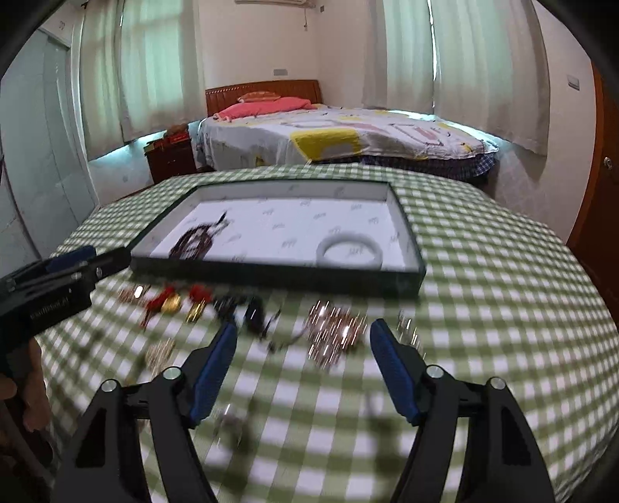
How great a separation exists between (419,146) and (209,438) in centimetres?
99.2

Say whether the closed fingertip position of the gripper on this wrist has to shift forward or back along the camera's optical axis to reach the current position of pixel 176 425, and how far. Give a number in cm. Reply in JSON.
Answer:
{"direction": "back", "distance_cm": 8.0}

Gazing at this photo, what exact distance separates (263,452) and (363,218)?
0.944 feet

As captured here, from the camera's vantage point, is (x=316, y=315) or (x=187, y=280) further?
(x=187, y=280)

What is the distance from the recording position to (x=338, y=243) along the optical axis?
264 millimetres

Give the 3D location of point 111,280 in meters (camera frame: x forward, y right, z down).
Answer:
(0.243, -0.255, 0.020)

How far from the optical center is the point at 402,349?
0.273 feet

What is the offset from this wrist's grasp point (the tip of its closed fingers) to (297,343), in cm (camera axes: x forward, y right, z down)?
(4.3, -0.4, 2.2)

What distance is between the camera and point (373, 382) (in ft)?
0.47

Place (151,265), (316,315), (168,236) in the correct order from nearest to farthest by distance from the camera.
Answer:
(316,315) → (151,265) → (168,236)

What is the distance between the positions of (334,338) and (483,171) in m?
1.44

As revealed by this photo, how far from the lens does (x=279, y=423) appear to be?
0.411 feet

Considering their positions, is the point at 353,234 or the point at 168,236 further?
the point at 168,236

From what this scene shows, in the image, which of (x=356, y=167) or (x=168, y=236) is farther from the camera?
(x=356, y=167)

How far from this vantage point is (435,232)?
10.98 inches

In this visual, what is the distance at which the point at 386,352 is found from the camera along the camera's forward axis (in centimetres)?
8.8

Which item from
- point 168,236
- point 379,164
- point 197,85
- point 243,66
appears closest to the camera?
point 168,236

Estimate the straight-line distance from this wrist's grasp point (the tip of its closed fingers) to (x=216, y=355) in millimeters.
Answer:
54

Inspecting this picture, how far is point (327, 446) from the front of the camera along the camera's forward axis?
0.365 ft

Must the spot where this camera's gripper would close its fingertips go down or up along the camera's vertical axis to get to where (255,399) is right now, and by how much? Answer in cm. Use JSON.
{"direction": "down", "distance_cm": 5.2}

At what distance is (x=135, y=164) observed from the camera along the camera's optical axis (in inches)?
73.10

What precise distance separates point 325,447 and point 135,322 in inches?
8.00

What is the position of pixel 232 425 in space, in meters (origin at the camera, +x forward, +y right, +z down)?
(0.123, -0.045, 0.103)

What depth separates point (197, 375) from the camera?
0.07m

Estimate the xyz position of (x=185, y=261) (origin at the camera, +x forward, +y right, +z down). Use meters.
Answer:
(0.208, -0.111, -0.004)

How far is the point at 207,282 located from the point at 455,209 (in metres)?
0.39

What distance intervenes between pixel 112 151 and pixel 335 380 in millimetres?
2641
